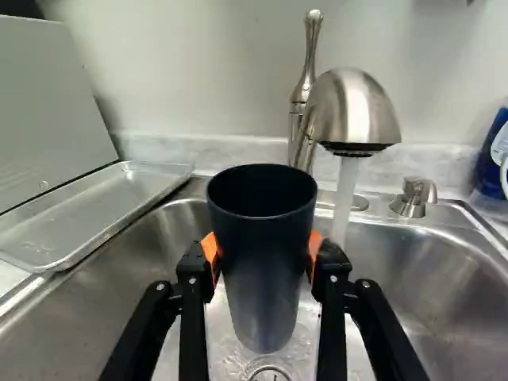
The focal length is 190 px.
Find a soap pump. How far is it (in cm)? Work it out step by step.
Pixel: (413, 197)
Opposite edges: (405, 216), (426, 178)
Apparent span = √((426 − 405)² + (216 − 178)²) = 43 px
Real span ≈ 6.8 cm
Distance = focal length × real span / apparent span = 190 × 6.8 / 43 = 30.0 cm
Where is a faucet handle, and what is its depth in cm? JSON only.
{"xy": [309, 60], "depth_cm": 26.3}
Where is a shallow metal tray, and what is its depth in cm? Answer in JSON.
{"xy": [95, 210], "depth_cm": 36.0}
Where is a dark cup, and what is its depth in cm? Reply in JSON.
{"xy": [265, 270], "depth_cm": 11.9}
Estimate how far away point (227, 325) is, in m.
0.372
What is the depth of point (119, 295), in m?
0.309
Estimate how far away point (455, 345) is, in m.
0.255
